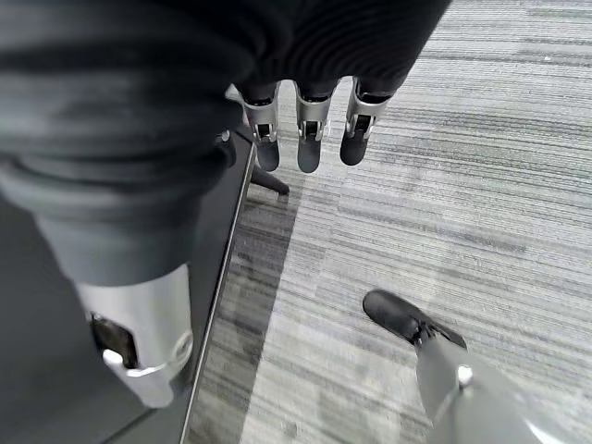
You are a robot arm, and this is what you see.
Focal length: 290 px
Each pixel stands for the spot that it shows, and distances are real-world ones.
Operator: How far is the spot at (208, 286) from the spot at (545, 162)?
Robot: roughly 0.614 meters
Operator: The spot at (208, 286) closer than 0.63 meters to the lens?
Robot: yes
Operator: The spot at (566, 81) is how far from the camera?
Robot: roughly 0.507 meters
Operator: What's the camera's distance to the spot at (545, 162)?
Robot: roughly 0.513 meters
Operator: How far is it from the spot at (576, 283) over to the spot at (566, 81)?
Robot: roughly 0.354 meters
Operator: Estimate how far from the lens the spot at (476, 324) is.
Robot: roughly 0.530 meters
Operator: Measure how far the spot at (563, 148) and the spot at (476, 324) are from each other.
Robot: roughly 0.343 meters
